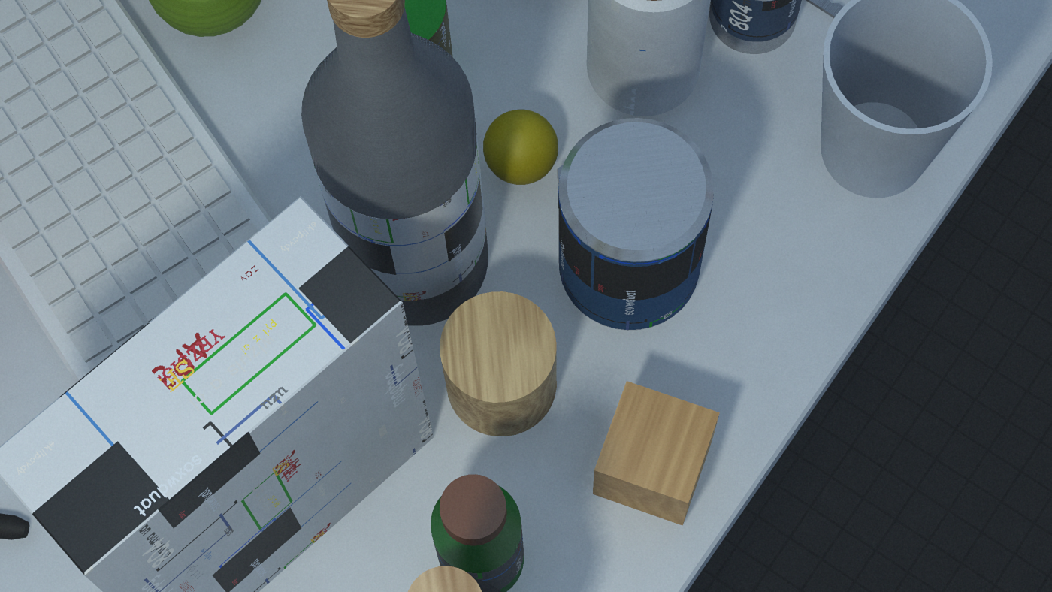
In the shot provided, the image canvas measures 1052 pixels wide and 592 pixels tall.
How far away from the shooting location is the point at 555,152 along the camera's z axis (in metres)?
1.040

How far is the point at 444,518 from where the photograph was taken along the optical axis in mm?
888

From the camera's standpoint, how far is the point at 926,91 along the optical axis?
1.038 metres

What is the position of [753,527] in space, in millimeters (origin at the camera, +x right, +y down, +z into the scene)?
(222, 227, 1938)

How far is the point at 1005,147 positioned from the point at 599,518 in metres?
1.196

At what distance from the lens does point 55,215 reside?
3.415 feet

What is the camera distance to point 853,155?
100.3cm

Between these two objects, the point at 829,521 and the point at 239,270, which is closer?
the point at 239,270

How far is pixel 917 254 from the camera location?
1.056 m

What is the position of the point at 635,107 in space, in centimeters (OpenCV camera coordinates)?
(5.8, -10.0, 105.7)

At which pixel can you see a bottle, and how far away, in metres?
[399,158], 0.847 metres

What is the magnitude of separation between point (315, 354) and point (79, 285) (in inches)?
10.53

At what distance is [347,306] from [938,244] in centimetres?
131.7

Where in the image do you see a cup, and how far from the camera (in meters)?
(897, 88), 1.052 meters

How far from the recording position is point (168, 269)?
103.1 centimetres

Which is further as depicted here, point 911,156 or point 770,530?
point 770,530

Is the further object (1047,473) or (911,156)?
(1047,473)

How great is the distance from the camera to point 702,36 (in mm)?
1018

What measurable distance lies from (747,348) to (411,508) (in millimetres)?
192
